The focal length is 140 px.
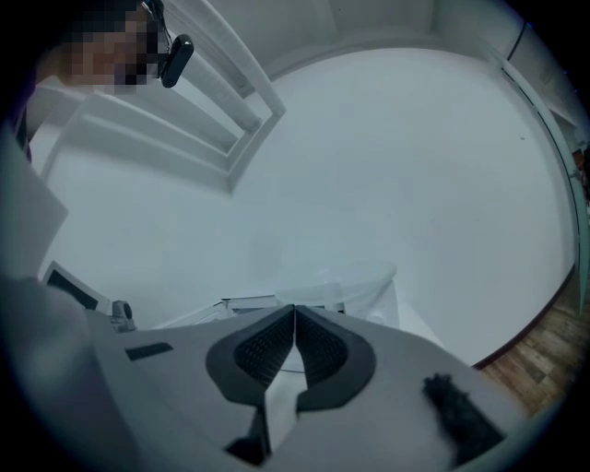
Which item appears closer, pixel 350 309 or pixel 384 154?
pixel 350 309

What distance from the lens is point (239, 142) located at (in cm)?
84.8

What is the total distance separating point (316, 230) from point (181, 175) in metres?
0.73

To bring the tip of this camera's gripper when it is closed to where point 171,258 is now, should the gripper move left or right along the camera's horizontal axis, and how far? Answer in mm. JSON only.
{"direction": "left", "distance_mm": 485}

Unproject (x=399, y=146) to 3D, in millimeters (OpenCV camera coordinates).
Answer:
(491, -439, 509)

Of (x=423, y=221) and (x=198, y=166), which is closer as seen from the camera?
(x=423, y=221)

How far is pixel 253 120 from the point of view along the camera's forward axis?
0.73 meters

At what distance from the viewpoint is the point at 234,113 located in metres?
0.63

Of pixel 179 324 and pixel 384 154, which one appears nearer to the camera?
pixel 179 324

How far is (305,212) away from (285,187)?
0.594 feet

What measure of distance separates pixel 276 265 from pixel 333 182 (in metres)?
0.50

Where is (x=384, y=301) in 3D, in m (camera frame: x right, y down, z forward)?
(0.152, 0.112, 0.207)

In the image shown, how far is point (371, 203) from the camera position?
56.4 cm

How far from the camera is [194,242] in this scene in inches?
21.73

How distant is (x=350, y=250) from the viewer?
59.5 cm

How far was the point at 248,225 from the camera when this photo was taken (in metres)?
0.79

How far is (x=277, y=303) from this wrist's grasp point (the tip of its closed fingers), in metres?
0.23

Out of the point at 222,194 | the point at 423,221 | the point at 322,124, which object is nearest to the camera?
the point at 423,221

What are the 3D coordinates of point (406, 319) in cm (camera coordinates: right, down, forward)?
(41.3, 31.3, 40.5)

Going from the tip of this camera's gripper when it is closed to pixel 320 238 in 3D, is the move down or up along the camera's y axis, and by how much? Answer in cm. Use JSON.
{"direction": "up", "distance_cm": 4.8}

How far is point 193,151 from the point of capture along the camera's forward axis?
2.038 feet

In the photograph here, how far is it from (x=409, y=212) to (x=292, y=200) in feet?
1.81

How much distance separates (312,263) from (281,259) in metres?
0.16

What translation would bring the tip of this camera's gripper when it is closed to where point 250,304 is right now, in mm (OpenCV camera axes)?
(-116, 123, 227)

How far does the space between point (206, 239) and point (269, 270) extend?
0.36 metres

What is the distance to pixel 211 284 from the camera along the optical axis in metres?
0.57

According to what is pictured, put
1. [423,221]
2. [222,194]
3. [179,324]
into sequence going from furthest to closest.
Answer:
[222,194], [423,221], [179,324]
